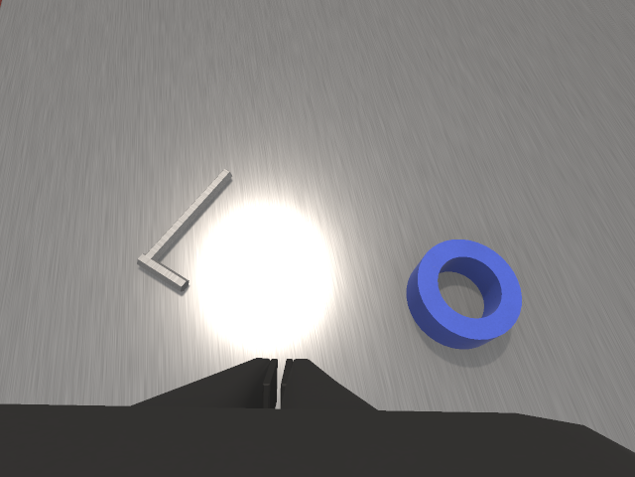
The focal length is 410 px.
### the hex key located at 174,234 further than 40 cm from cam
No

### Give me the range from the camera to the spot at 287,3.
The depth is 32.2 cm.

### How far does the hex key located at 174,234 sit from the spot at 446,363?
They're about 15.1 cm apart.

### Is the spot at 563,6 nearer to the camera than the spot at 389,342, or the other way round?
Going with the spot at 389,342.

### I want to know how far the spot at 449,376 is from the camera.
The spot at 449,376 sits about 20.0 cm away.

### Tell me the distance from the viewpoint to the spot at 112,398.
About 18.0 cm from the camera.

